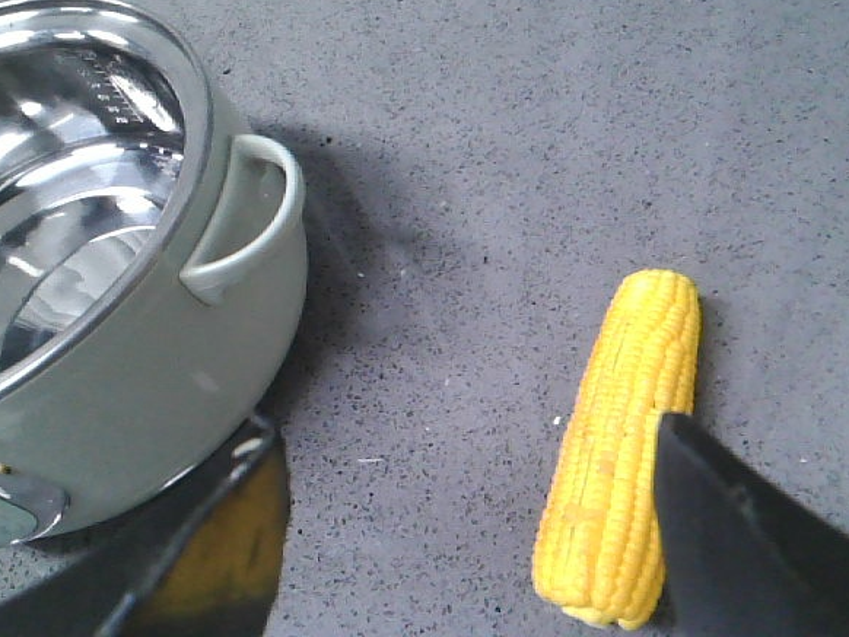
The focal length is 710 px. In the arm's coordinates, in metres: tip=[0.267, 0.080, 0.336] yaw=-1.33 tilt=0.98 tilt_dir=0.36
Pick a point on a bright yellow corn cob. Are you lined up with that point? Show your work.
Bright yellow corn cob: pixel (598, 564)
Spot straight below the gripper: below the picture
Gap right in the picture ≈ 0.017 m
Gap up in the picture ≈ 0.023 m
Picture right, in the arm's axes = (cos(yaw), sin(yaw)) = (cos(-1.33), sin(-1.33)) = (0.238, -0.971)
Picture up, in the arm's axes = (-sin(yaw), cos(yaw)) = (0.971, 0.238)
Move = gap right * picture right + gap up * picture up = 0.017 * (0.238, -0.971) + 0.023 * (0.971, 0.238) = (0.026, -0.011) m
Goal = tip + move = (0.267, 0.080) + (0.026, -0.011) = (0.293, 0.069) m
Distance to move = sqrt(0.026^2 + (-0.011)^2) = 0.028 m
Lined up (within 0.02 m)? 0.028 >= 0.02, so no
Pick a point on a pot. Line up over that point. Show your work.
Pot: pixel (150, 236)
Spot straight below the gripper: below the picture
Gap right in the picture ≈ -0.134 m
Gap up in the picture ≈ 0.130 m
Picture right, in the arm's axes = (cos(yaw), sin(yaw)) = (cos(-1.33), sin(-1.33)) = (0.238, -0.971)
Picture up, in the arm's axes = (-sin(yaw), cos(yaw)) = (0.971, 0.238)
Move = gap right * picture right + gap up * picture up = -0.134 * (0.238, -0.971) + 0.130 * (0.971, 0.238) = (0.094, 0.161) m
Goal = tip + move = (0.267, 0.080) + (0.094, 0.161) = (0.361, 0.241) m
Distance to move = sqrt(0.094^2 + 0.161^2) = 0.186 m
Lined up before moving (within 0.02 m)? 0.186 >= 0.02, so no
